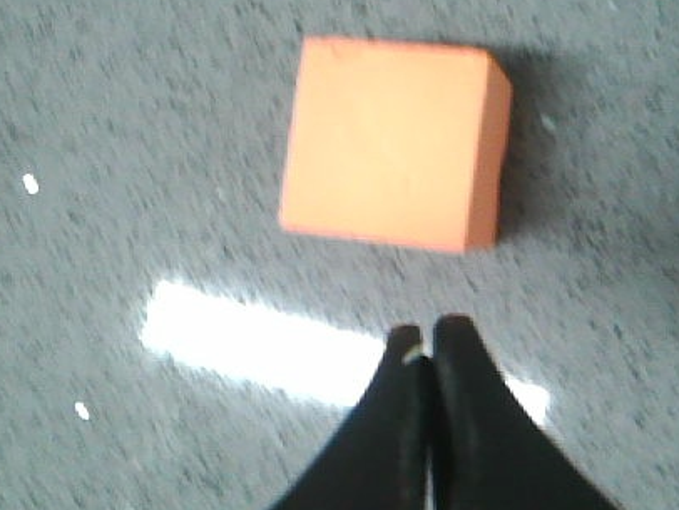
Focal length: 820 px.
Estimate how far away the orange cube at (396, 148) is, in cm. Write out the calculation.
Physical span ≈ 6.1 cm
Edge pixels: (385, 242), (409, 43)
Apparent span = √((409 - 385)² + (242 - 43)²) = 200 px
Depth = focal length · physical span / apparent span = 820 · 6.1 / 200 = 25.0 cm
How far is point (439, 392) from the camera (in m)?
0.094
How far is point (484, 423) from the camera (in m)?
0.085
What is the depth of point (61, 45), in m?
0.346
